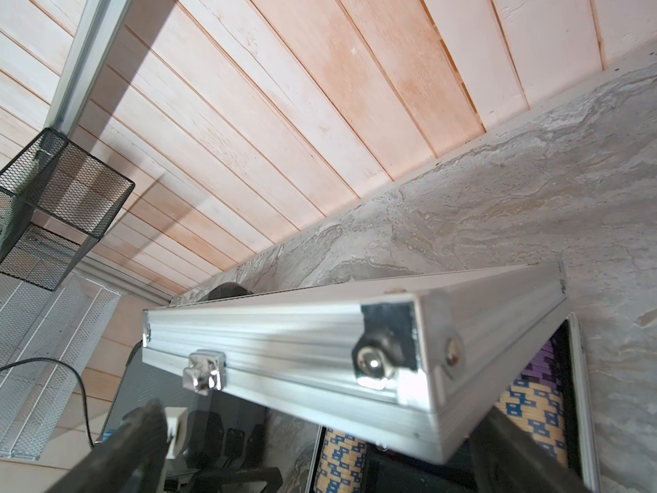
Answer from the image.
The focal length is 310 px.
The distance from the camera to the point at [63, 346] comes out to 0.66 metres.
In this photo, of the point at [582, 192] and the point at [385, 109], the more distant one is the point at [385, 109].
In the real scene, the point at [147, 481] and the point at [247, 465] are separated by 0.34 metres, point to point.
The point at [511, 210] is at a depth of 0.32 metres.
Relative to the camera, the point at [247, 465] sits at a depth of 0.36 metres.
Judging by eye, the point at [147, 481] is 0.07 metres from the camera.
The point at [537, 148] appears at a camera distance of 0.33 metres.
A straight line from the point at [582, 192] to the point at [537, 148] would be 0.07 metres long.
